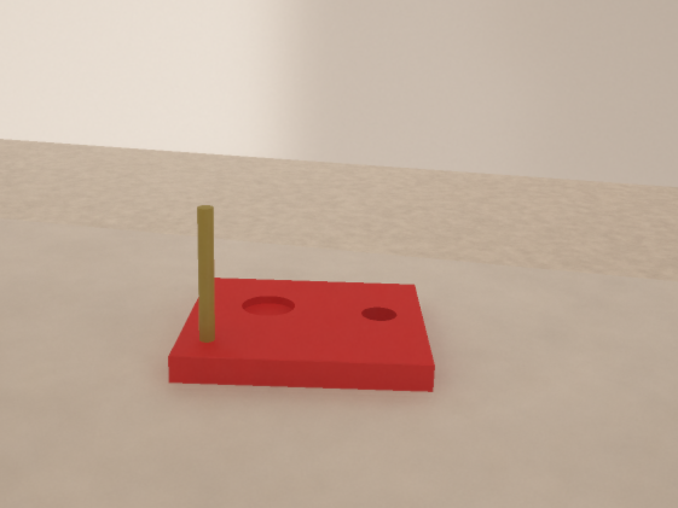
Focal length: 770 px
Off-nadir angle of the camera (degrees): 72
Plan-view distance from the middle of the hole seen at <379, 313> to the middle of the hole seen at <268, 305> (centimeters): 6
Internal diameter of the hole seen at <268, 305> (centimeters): 3
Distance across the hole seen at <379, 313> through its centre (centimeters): 2
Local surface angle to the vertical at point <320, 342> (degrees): 90
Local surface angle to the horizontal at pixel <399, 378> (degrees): 90
